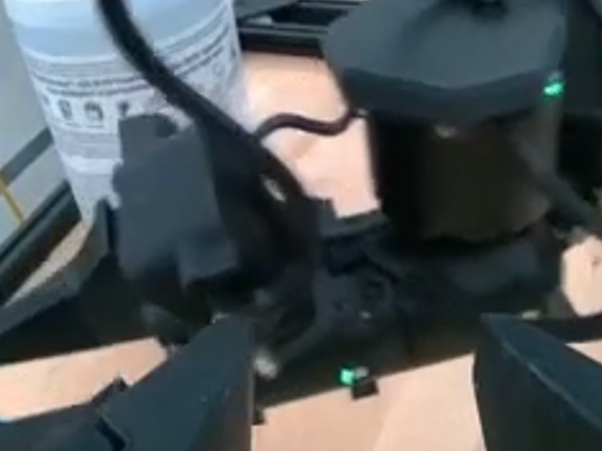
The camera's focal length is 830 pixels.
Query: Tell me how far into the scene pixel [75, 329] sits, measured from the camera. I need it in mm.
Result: 296
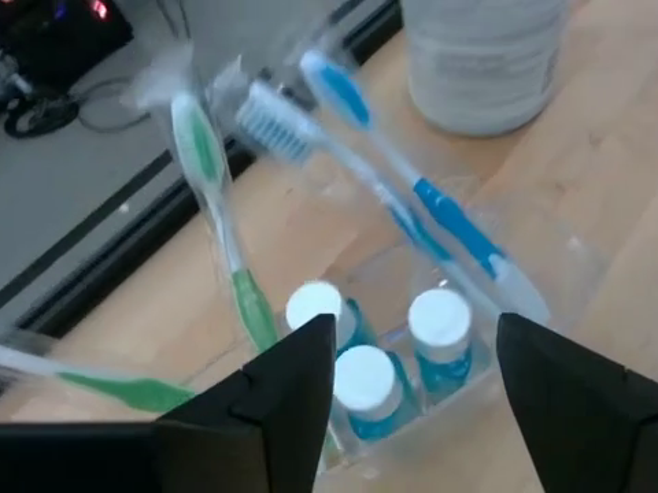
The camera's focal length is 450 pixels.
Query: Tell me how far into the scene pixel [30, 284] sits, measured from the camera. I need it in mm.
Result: 1516
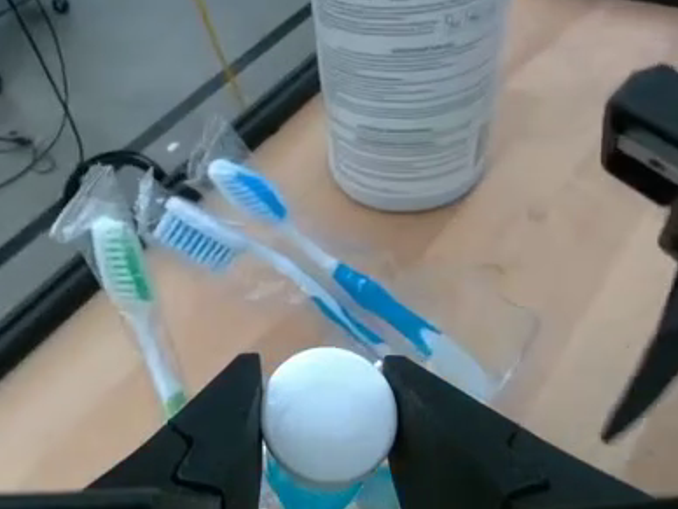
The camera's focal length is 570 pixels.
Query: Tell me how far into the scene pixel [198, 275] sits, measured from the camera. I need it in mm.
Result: 356
